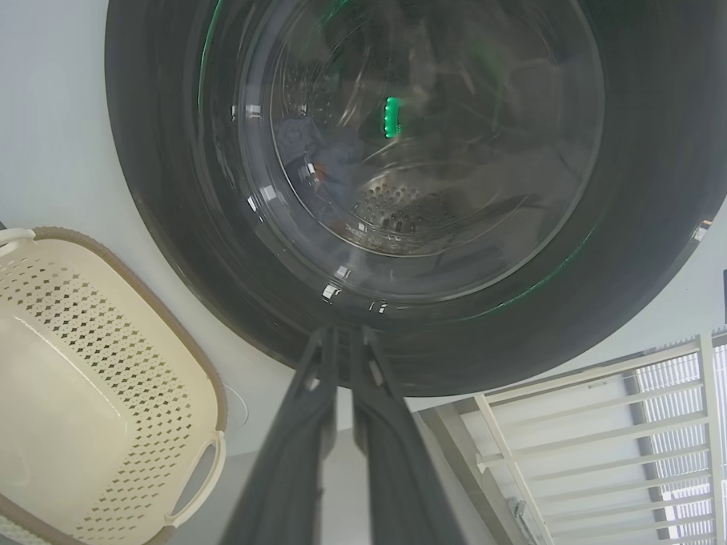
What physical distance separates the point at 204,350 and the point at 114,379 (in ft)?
0.390

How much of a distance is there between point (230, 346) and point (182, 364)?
0.060 m

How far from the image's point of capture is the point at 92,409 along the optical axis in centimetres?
44.9

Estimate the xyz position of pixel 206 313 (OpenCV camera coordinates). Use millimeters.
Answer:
(-191, 51, 471)

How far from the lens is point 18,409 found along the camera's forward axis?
38.4cm

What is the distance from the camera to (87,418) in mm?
439

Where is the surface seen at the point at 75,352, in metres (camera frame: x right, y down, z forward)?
(-0.351, 0.098, 0.457)

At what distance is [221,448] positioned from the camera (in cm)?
39.6

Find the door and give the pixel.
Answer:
[643, 228]

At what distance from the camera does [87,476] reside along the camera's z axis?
0.400 m

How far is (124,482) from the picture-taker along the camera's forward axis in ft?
1.300

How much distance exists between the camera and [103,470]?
413 millimetres

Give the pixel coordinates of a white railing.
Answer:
(603, 435)

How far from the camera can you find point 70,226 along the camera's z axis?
403 millimetres
